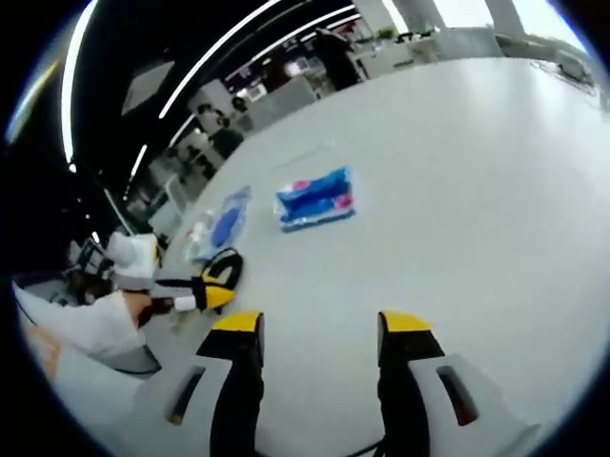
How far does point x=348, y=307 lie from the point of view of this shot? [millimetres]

About 191mm.

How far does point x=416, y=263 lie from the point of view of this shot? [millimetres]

About 182mm.

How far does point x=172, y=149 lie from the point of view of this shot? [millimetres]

About 3823mm.

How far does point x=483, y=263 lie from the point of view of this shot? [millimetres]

About 140mm.

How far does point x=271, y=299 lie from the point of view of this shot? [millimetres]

About 247mm.

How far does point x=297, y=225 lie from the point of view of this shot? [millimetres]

About 310mm.

